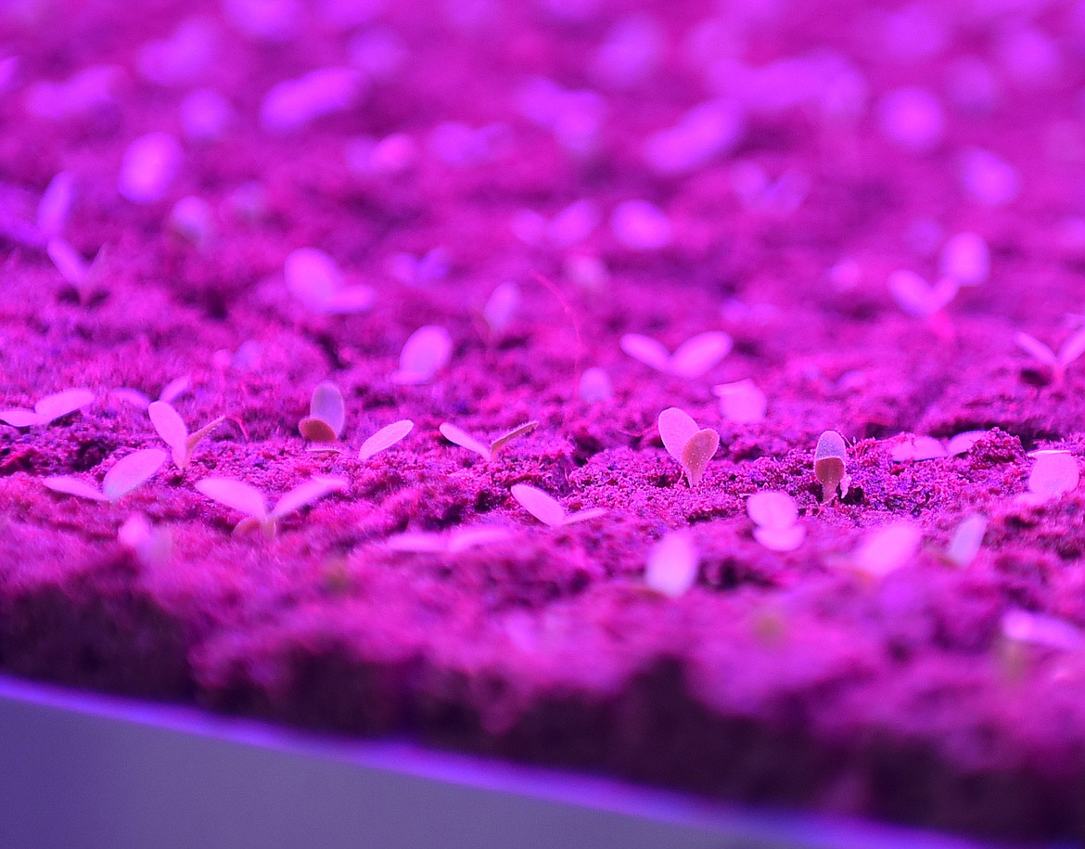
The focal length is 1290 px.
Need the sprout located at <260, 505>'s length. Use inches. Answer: around 0.6 inches
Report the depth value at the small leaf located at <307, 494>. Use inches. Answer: around 5.0 inches
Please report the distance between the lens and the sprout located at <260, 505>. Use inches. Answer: around 5.0 inches
